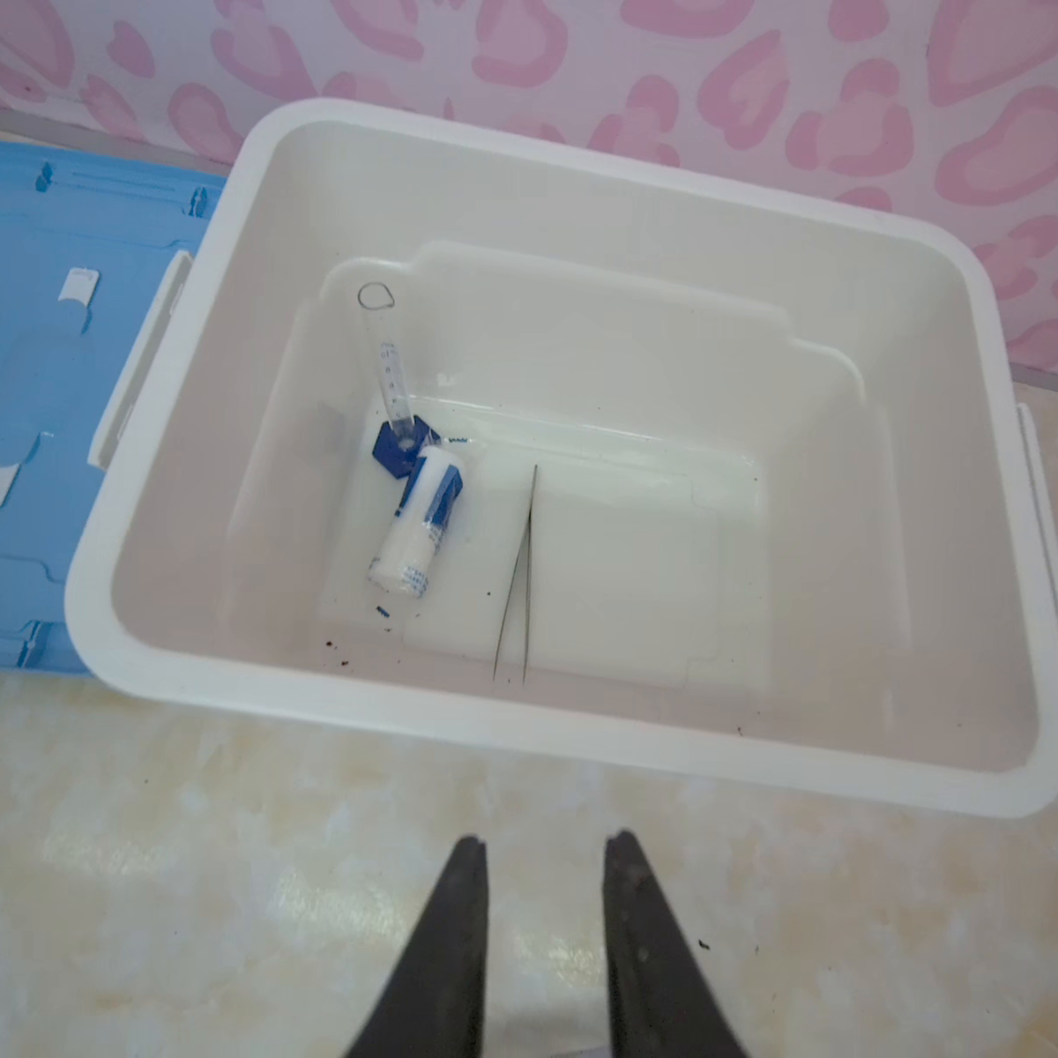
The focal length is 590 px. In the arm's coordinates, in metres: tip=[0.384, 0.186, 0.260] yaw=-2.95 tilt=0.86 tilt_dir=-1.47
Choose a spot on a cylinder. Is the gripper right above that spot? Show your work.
Cylinder: pixel (390, 367)
Where the gripper would land: (490, 812)
Offset right in the picture ≈ -0.063 m
Offset up in the picture ≈ 0.211 m
Picture right, in the arm's axes = (cos(yaw), sin(yaw)) = (cos(-2.95), sin(-2.95)) = (-0.982, -0.190)
Picture up, in the arm's axes = (-sin(yaw), cos(yaw)) = (0.190, -0.982)
Move = offset right × picture right + offset up × picture up = -0.063 × (-0.982, -0.190) + 0.211 × (0.190, -0.982) = (0.102, -0.195) m
Target = tip + move = (0.384, 0.186) + (0.102, -0.195) = (0.486, -0.009) m
Length of the move = √(0.102² + (-0.195)²) = 0.220 m
Lined up (within 0.02 m)? 0.220 ≥ 0.02, so no
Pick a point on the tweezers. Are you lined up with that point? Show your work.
Tweezers: pixel (525, 546)
Where the gripper would land: (490, 812)
Offset right in the picture ≈ 0.018 m
Offset up in the picture ≈ 0.144 m
Picture right, in the arm's axes = (cos(yaw), sin(yaw)) = (cos(-2.95), sin(-2.95)) = (-0.982, -0.190)
Picture up, in the arm's axes = (-sin(yaw), cos(yaw)) = (0.190, -0.982)
Move = offset right × picture right + offset up × picture up = 0.018 × (-0.982, -0.190) + 0.144 × (0.190, -0.982) = (0.010, -0.145) m
Target = tip + move = (0.384, 0.186) + (0.010, -0.145) = (0.394, 0.041) m
Length of the move = √(0.010² + (-0.145)²) = 0.145 m
Lined up (within 0.02 m)? 0.145 ≥ 0.02, so no
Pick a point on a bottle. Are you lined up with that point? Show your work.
Bottle: pixel (420, 523)
Where the gripper would land: (490, 812)
Offset right in the picture ≈ -0.044 m
Offset up in the picture ≈ 0.144 m
Picture right, in the arm's axes = (cos(yaw), sin(yaw)) = (cos(-2.95), sin(-2.95)) = (-0.982, -0.190)
Picture up, in the arm's axes = (-sin(yaw), cos(yaw)) = (0.190, -0.982)
Move = offset right × picture right + offset up × picture up = -0.044 × (-0.982, -0.190) + 0.144 × (0.190, -0.982) = (0.071, -0.133) m
Target = tip + move = (0.384, 0.186) + (0.071, -0.133) = (0.455, 0.053) m
Length of the move = √(0.071² + (-0.133)²) = 0.151 m
Lined up (within 0.02 m)? 0.151 ≥ 0.02, so no
